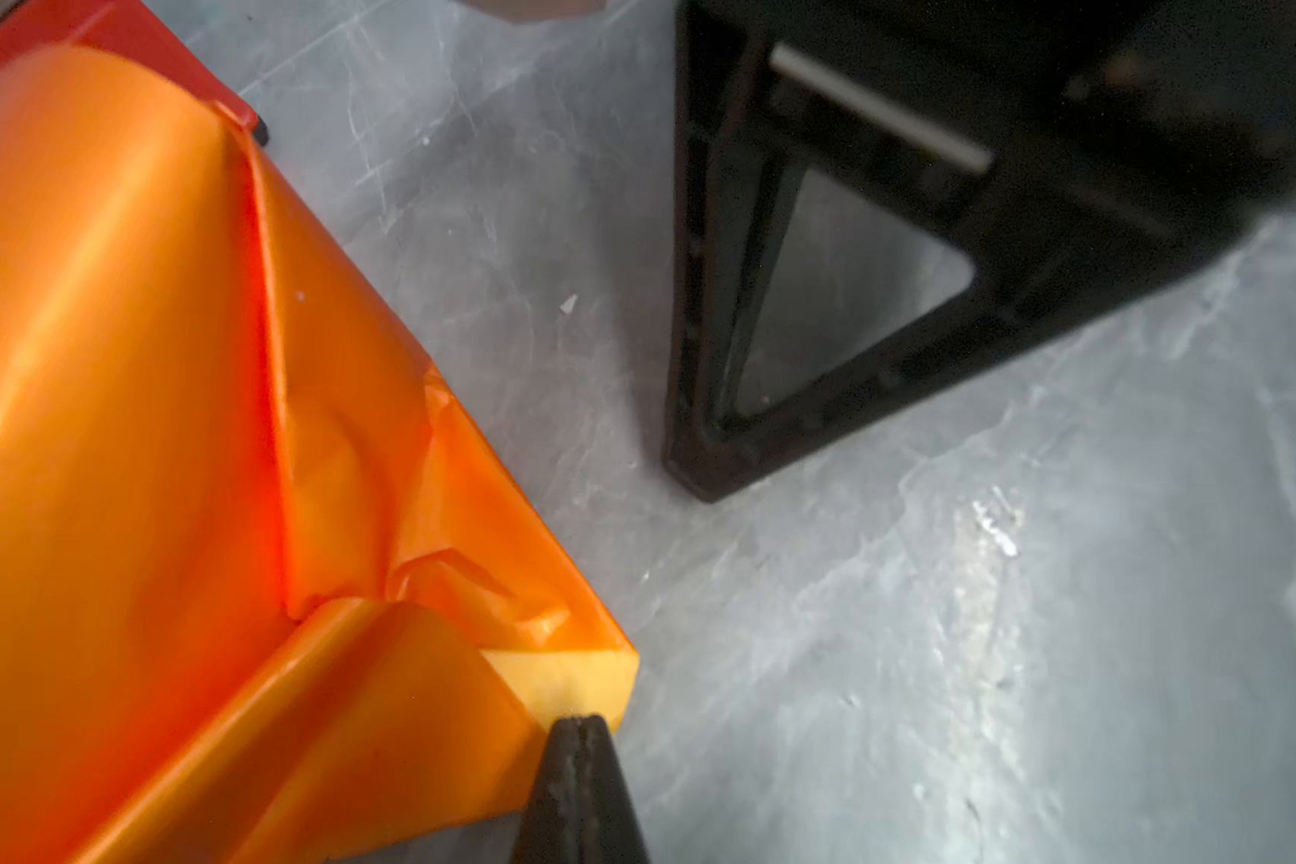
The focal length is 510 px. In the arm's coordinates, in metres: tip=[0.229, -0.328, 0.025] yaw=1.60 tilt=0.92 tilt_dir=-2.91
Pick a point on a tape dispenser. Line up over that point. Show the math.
Tape dispenser: pixel (154, 38)
Going straight down, the gripper lands at: (597, 745)
Error right in the image ≈ -0.138 m
Error up in the image ≈ 0.199 m
Image right, in the arm's axes = (cos(yaw), sin(yaw)) = (cos(1.60), sin(1.60)) = (-0.029, 1.000)
Image up, in the arm's axes = (-sin(yaw), cos(yaw)) = (-1.000, -0.029)
Move = error right × image right + error up × image up = -0.138 × (-0.029, 1.000) + 0.199 × (-1.000, -0.029) = (-0.195, -0.144) m
Target = tip + move = (0.229, -0.328) + (-0.195, -0.144) = (0.034, -0.472) m
Distance to move = √((-0.195)² + (-0.144)²) = 0.242 m
Lined up before the move (within 0.02 m)? 0.242 ≥ 0.02, so no
